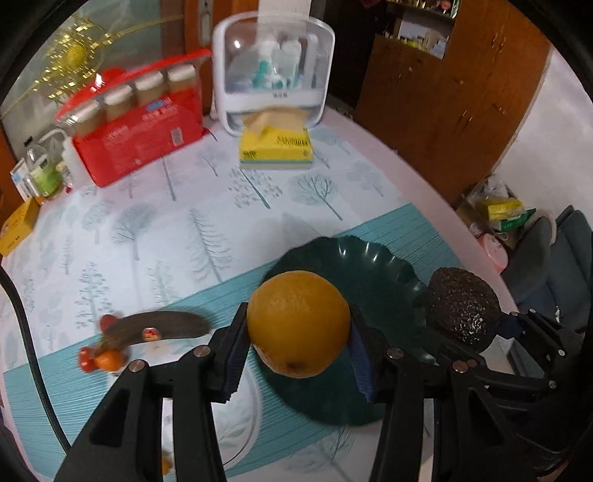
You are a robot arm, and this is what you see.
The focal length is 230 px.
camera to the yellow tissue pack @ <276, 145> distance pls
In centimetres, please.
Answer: 37.3 centimetres from the camera.
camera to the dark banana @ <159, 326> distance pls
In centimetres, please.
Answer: Close to 21.2 centimetres.
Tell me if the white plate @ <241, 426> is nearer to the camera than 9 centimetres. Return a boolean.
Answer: false
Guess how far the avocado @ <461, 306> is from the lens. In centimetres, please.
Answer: Around 10.9 centimetres.
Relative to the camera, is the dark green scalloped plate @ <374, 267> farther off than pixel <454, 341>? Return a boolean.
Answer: true
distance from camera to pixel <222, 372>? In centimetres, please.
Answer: 6.9 centimetres, roughly.
